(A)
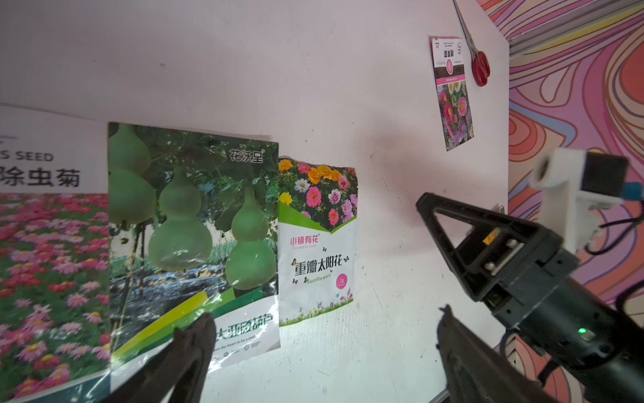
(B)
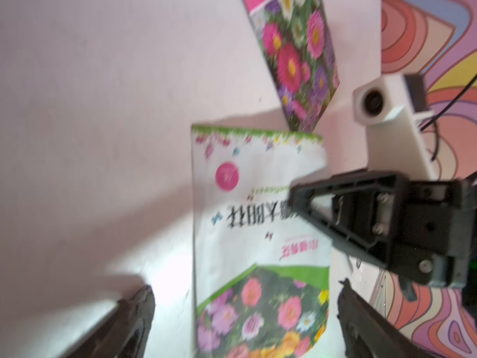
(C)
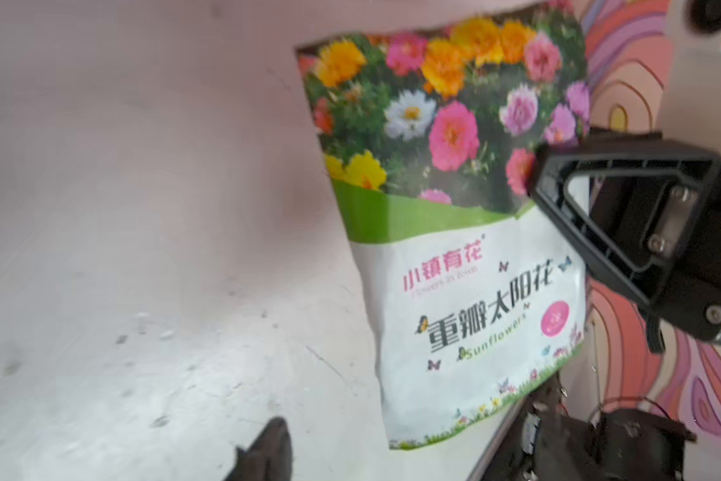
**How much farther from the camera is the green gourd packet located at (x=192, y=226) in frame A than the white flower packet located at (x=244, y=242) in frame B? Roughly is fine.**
4cm

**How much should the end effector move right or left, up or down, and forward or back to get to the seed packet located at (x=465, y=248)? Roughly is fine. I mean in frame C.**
right 2cm, up 0cm, forward 7cm

